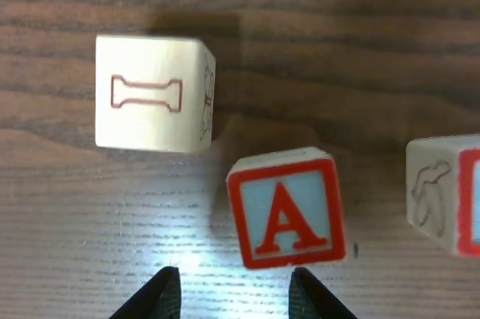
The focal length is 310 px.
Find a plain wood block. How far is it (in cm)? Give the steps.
Position in the image: (154, 70)
Opposite edges: (151, 149), (156, 37)
Span in the image = sqrt((156 - 151)^2 + (149 - 37)^2) = 112 px
Physical span: about 3.0 cm
Distance = focal length * physical span / span in the image = 310 * 3.0 / 112 = 8.3 cm
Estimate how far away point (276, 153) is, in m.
0.111
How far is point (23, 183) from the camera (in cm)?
12.6
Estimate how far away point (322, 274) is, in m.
0.119
